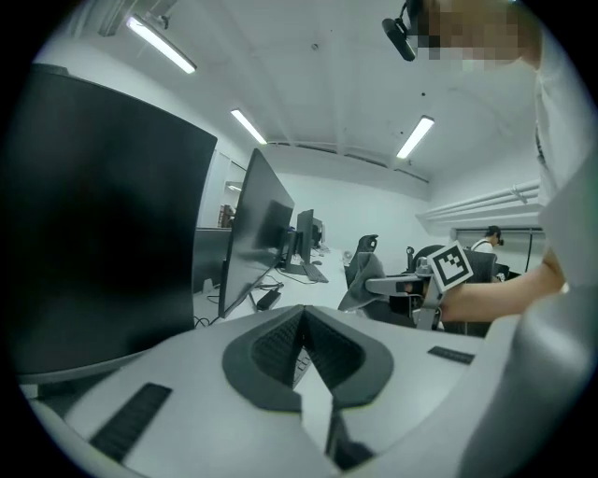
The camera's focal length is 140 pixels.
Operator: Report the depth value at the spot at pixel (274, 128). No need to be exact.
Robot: 320 cm
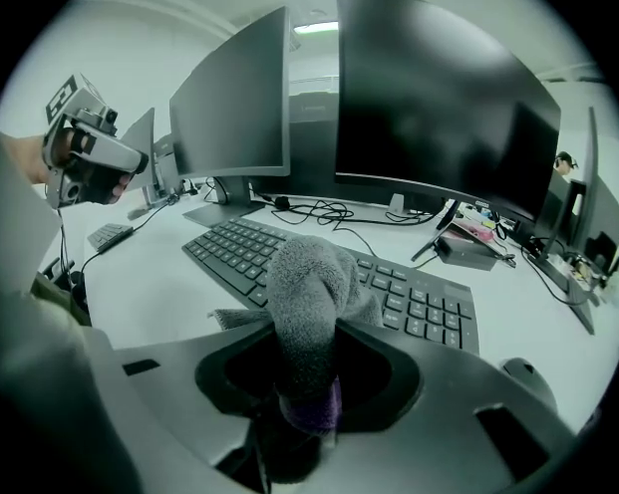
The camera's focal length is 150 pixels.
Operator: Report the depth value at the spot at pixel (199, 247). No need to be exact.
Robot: 22 cm
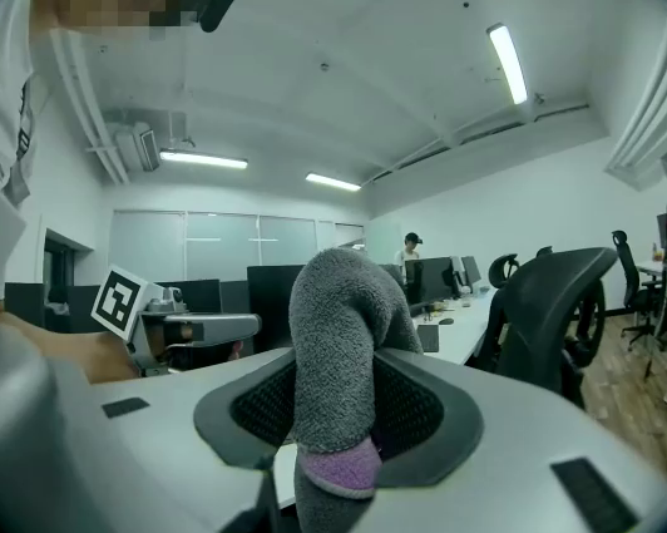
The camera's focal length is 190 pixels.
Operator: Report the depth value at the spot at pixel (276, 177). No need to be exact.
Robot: 340 cm
